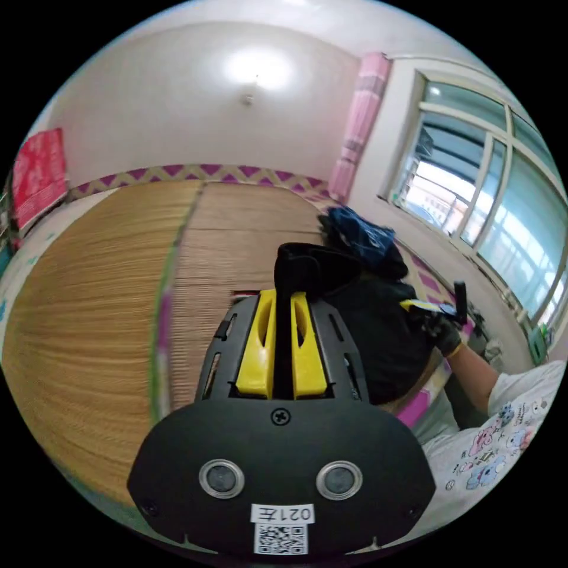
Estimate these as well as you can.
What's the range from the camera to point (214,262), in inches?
18.1

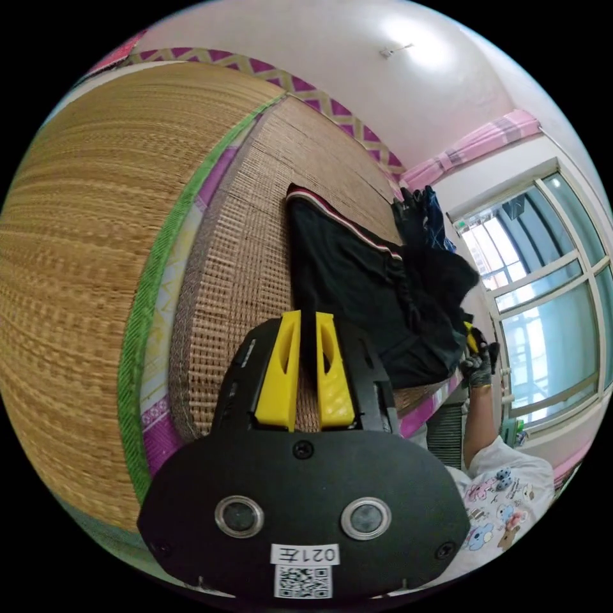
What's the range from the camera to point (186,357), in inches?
4.2

